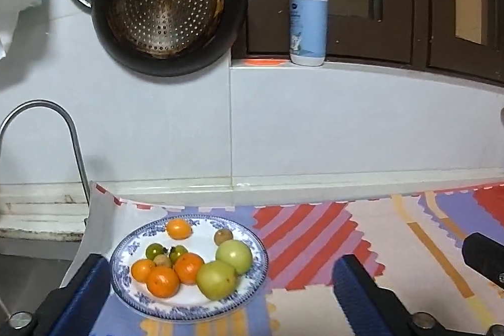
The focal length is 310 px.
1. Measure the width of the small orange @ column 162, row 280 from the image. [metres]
0.039 metres
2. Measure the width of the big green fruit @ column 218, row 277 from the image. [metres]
0.045 metres
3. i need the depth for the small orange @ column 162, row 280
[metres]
0.350 metres
